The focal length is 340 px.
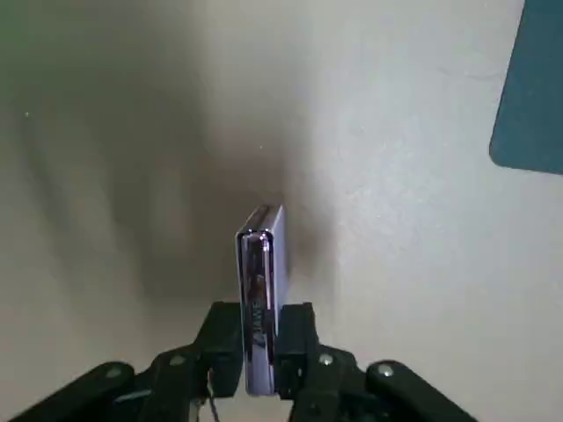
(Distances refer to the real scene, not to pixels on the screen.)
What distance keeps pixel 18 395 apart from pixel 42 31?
26.0 centimetres

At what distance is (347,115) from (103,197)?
166 millimetres

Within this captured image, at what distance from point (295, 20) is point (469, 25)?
10.0cm

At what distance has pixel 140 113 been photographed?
213 millimetres

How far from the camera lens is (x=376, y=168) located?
0.211 m

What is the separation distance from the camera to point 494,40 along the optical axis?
19.5cm

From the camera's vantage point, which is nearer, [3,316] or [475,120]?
[475,120]

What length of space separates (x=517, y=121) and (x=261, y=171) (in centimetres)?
15.7

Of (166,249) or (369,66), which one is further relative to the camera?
(166,249)

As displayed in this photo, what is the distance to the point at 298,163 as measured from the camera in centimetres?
21.3

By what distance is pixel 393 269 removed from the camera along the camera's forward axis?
22.2 centimetres

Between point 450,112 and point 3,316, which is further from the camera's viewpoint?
point 3,316

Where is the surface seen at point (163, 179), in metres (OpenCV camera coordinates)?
(-0.078, -0.023, 0.219)

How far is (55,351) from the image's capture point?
24.7 centimetres

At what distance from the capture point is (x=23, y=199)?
0.746 ft

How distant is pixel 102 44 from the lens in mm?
206

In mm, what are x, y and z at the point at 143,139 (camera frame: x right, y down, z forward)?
(-89, -48, 215)

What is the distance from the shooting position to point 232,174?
0.710ft

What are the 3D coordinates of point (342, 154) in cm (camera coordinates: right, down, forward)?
(3.6, -3.7, 21.1)

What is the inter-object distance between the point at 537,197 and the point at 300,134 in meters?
0.152

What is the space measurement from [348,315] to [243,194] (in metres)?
0.107
